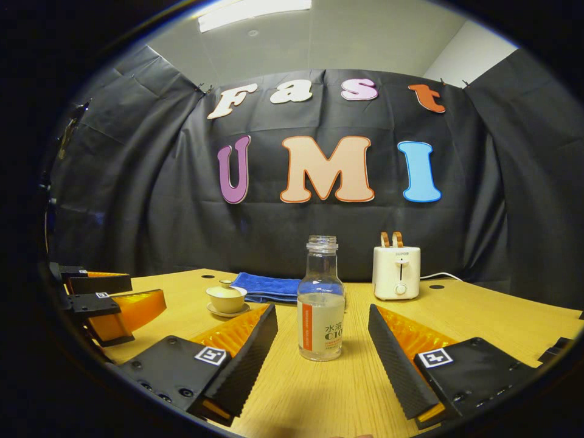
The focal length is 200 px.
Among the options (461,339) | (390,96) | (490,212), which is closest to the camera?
(461,339)

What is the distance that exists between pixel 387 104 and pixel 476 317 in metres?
1.029

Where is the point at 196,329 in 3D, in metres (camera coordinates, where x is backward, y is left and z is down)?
(-0.261, 0.183, 0.215)

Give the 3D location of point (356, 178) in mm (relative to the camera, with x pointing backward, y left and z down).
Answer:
(-690, -242, -177)

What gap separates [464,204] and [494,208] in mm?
169

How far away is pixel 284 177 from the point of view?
0.774 meters

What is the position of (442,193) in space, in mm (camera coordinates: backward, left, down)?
(-583, -582, -121)

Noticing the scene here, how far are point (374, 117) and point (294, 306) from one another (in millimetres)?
905

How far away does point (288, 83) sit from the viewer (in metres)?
0.896

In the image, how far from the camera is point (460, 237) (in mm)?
547

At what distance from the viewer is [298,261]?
753mm

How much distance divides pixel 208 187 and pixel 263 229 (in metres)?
0.379

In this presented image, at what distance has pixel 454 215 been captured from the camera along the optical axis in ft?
1.825

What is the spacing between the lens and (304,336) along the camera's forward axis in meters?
0.200

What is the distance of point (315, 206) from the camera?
728mm

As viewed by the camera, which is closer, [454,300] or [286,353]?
[286,353]

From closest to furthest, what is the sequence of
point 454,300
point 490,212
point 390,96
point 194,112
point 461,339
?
point 461,339
point 454,300
point 490,212
point 390,96
point 194,112

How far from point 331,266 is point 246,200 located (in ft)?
2.185

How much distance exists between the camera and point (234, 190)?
2.689ft

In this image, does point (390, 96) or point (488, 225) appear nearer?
point (488, 225)

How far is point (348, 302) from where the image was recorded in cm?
46.6

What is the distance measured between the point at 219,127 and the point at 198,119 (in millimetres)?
244

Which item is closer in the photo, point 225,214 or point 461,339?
point 461,339
